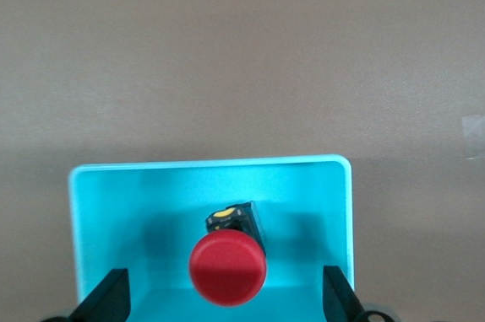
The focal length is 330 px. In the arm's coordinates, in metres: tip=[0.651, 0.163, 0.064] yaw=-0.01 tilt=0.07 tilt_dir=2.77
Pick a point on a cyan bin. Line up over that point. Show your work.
Cyan bin: at (111, 198)
Where the gripper would land: (227, 274)
Gap right in the picture: about -0.074 m
Gap up in the picture: about 0.033 m
Picture right, in the arm's axes = (cos(yaw), sin(yaw)) = (cos(-0.01), sin(-0.01)) = (1.000, -0.010)
Picture up, in the arm's axes = (-sin(yaw), cos(yaw)) = (0.010, 1.000)
Move = gap right * picture right + gap up * picture up = -0.074 * (1.000, -0.010) + 0.033 * (0.010, 1.000) = (-0.074, 0.034) m
Target = tip + move = (0.651, 0.163) + (-0.074, 0.034) = (0.577, 0.197) m
Length of the move = sqrt((-0.074)^2 + 0.034^2) = 0.081 m
Already lined up (within 0.02 m)? 0.081 >= 0.02, so no
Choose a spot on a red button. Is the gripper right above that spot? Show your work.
Red button: at (228, 269)
Where the gripper would land: (227, 274)
Gap right in the picture: about 0.001 m
Gap up in the picture: about 0.005 m
Picture right, in the arm's axes = (cos(yaw), sin(yaw)) = (cos(-0.01), sin(-0.01)) = (1.000, -0.010)
Picture up, in the arm's axes = (-sin(yaw), cos(yaw)) = (0.010, 1.000)
Move = gap right * picture right + gap up * picture up = 0.001 * (1.000, -0.010) + 0.005 * (0.010, 1.000) = (0.001, 0.005) m
Target = tip + move = (0.651, 0.163) + (0.001, 0.005) = (0.652, 0.168) m
Length of the move = sqrt(0.001^2 + 0.005^2) = 0.005 m
Lined up (within 0.02 m)? 0.005 < 0.02, so yes
